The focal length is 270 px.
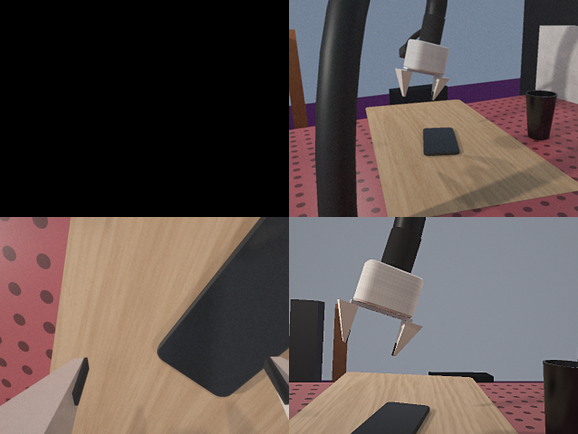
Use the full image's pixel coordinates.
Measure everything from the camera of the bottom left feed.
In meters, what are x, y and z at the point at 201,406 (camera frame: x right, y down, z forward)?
(0.056, 0.079, 0.260)

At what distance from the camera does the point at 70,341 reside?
26.6 centimetres

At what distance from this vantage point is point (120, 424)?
308 millimetres

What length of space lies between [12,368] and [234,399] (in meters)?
0.250

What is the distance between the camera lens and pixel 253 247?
0.559 ft

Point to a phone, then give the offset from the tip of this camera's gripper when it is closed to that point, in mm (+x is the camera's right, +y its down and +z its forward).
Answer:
[236,314], offset (55, -23, 88)

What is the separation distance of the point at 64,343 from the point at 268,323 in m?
0.189

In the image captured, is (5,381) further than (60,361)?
Yes

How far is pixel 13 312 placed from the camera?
269 millimetres

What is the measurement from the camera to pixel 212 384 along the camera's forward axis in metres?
0.233

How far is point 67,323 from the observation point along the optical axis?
0.256 metres

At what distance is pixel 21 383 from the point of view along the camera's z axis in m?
0.325

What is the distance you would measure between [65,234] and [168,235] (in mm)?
84

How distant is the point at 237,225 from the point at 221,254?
21 mm

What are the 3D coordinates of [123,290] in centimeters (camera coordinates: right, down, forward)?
(-1.7, -2.9, 22.1)

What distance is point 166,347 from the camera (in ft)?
0.745

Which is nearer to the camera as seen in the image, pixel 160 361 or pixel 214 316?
pixel 214 316

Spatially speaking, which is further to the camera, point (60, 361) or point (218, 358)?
point (60, 361)
